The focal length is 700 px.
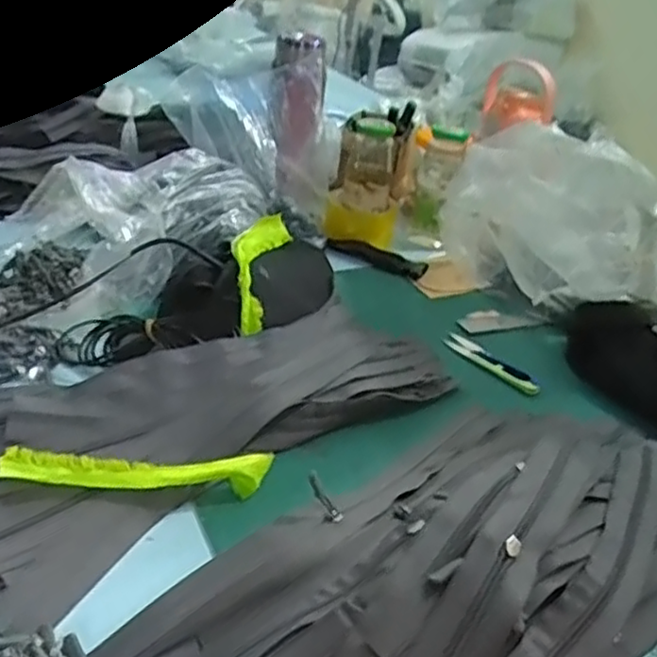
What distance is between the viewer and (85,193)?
0.702 m

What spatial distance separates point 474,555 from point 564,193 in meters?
0.441

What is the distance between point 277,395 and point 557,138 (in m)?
0.368

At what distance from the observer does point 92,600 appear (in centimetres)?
43.9

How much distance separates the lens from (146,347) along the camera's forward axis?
2.106 feet

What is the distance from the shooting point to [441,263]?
881mm

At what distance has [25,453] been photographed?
0.497 m

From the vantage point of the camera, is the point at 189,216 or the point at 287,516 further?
the point at 189,216

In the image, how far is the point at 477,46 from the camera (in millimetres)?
2462

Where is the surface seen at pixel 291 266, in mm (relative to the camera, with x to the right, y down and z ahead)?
(-38, -63, 711)

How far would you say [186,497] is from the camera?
0.514 meters

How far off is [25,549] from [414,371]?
36.9cm

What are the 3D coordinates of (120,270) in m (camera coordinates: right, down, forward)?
(-0.205, -0.057, 0.693)

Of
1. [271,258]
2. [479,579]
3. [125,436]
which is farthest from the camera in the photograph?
[271,258]

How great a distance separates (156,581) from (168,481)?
0.219ft

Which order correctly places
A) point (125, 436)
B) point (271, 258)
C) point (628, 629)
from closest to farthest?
point (628, 629), point (125, 436), point (271, 258)

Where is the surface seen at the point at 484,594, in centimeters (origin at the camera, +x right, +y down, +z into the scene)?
(8.8, 15.0, 39.7)

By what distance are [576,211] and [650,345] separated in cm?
15.5

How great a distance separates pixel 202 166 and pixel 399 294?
280 millimetres

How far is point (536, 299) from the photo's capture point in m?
0.799

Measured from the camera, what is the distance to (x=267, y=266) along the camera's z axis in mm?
682

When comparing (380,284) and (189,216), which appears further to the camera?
(380,284)

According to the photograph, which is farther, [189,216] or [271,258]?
[189,216]
